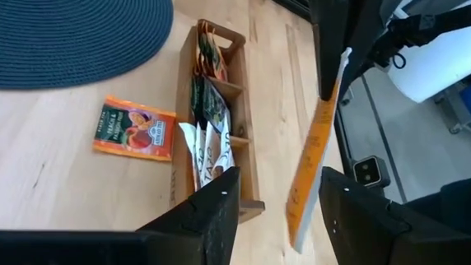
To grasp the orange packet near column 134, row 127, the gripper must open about 75 mm.
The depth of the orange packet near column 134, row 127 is 285 mm.
